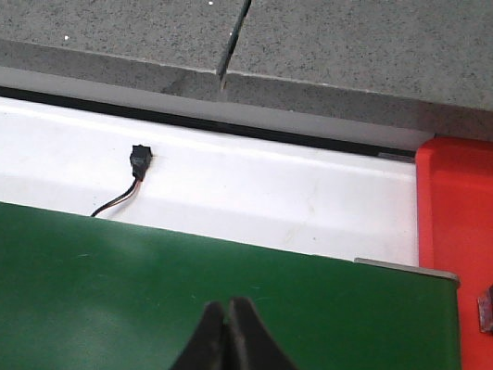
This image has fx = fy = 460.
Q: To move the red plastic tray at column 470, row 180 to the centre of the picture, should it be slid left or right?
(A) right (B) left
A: (B) left
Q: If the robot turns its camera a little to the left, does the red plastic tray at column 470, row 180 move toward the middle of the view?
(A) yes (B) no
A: (B) no
